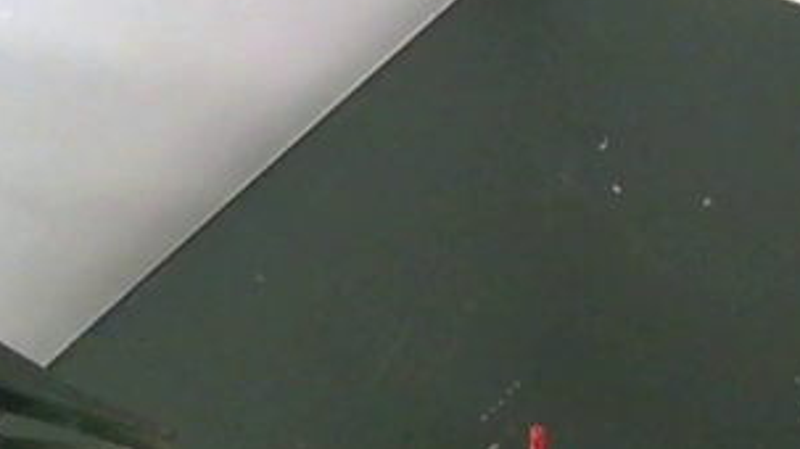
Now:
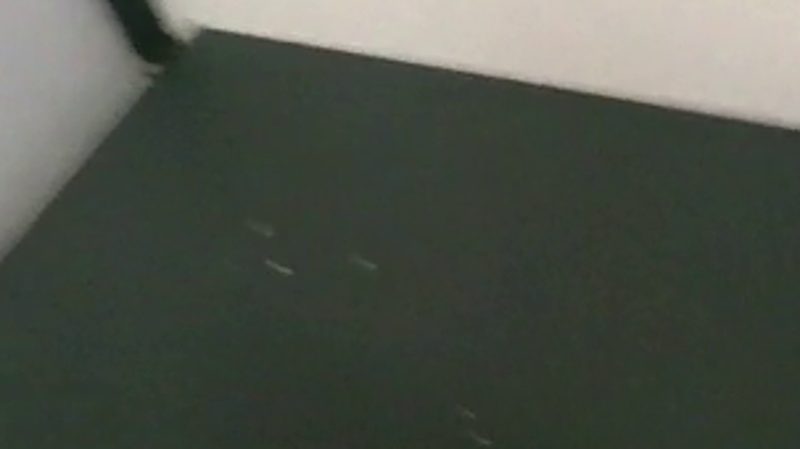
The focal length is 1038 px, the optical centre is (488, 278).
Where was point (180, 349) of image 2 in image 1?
[499, 248]
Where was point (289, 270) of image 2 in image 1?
[620, 190]
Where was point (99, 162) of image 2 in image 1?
[435, 43]
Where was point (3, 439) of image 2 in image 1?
[315, 299]
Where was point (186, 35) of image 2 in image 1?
out of view
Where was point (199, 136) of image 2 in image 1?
[540, 34]
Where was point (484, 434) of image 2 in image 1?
out of view
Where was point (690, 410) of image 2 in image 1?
out of view
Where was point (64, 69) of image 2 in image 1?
out of view
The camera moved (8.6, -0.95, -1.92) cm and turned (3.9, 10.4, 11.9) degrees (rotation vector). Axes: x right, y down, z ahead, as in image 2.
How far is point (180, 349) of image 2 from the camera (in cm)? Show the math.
In image 1: (499, 248)
Lens distortion: small
With the camera's turn undone = (499, 248) rotated by (-3.9, -10.4, -11.9) degrees = (311, 337)
Parallax in x = 311 - 180 = 131 px
Pixels from centre = 311 - 488 = -177 px
Depth = (focal length * move right - pixels from centre * move ahead) / parallax = (1038 * 8.6 - (-177) * (-1.92)) / 131 = (8926.8 - 339.84) / 131 = 8586.96 / 131 = 65.5 cm
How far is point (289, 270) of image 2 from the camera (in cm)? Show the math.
In image 1: (620, 190)
Lens distortion: small
With the camera's turn undone = (620, 190) rotated by (-3.9, -10.4, -11.9) degrees = (418, 255)
Parallax in x = 418 - 289 = 129 px
Pixels from centre = 418 - 488 = -70 px
Depth = (focal length * move right - pixels from centre * move ahead) / parallax = (1038 * 8.6 - (-70) * (-1.92)) / 129 = (8926.8 - 134.4) / 129 = 8792.4 / 129 = 68.2 cm
